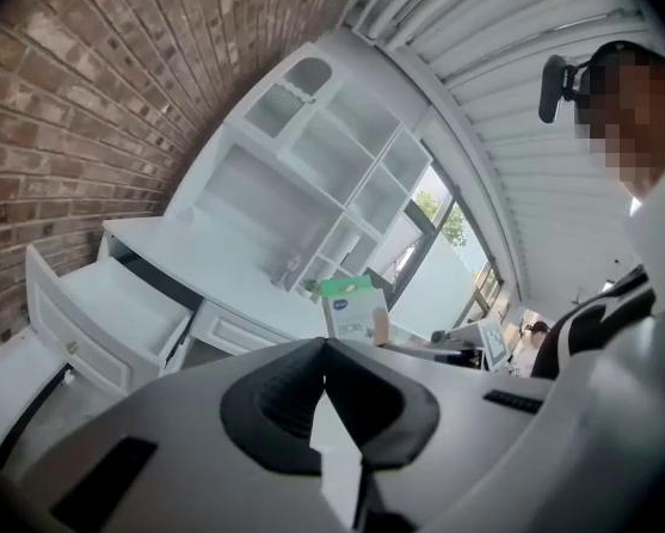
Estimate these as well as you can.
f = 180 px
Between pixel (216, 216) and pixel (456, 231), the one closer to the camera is pixel (216, 216).
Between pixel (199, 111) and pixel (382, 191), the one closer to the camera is pixel (199, 111).
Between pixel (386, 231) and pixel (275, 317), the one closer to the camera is pixel (275, 317).
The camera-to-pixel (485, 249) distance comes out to two hundred fifty-four centimetres.
